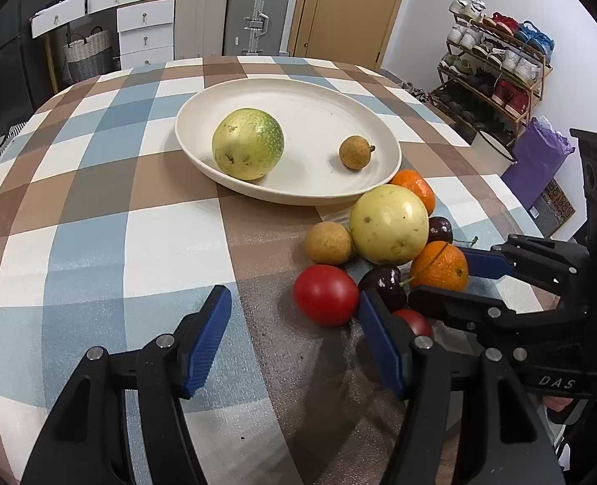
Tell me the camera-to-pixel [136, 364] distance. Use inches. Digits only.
2.6
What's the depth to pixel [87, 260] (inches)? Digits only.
4.8
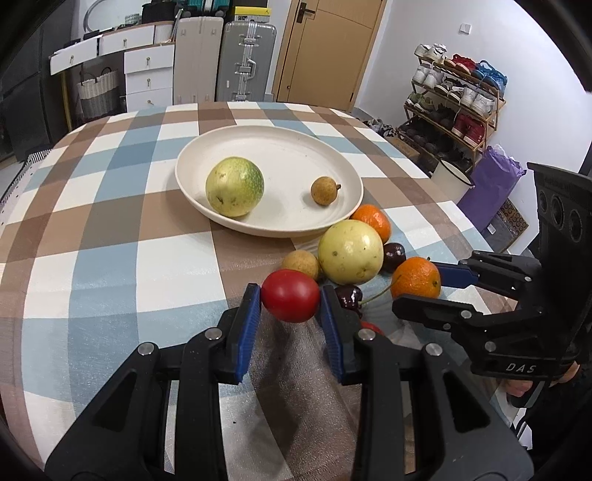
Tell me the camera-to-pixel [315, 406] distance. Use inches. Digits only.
4.3
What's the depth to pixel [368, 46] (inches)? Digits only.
66.6
